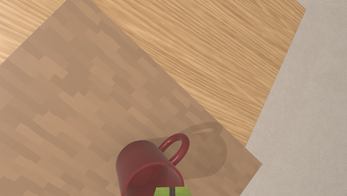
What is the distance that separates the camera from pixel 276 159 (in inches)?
62.51

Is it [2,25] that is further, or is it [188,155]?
[188,155]

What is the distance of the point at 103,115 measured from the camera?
0.949 feet

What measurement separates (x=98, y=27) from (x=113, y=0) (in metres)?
0.041

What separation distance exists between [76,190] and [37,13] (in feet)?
0.739

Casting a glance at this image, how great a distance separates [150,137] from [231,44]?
0.189 metres

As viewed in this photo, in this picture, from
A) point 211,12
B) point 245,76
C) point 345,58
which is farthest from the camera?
point 345,58

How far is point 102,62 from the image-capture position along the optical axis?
284mm

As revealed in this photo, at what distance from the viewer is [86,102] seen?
0.282m

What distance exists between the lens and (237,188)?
369mm

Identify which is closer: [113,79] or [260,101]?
[113,79]

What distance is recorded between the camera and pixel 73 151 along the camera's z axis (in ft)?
0.922

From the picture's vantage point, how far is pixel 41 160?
27.0cm

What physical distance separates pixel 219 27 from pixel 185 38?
0.060 m

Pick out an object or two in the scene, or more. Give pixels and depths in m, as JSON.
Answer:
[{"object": "mug", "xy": [150, 174], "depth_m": 0.313}]

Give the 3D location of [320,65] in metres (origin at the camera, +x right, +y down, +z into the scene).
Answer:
(1.112, -0.249, 1.651)

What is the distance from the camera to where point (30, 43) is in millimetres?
256

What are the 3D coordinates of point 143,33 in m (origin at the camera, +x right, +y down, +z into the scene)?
(-0.042, -0.087, 0.298)
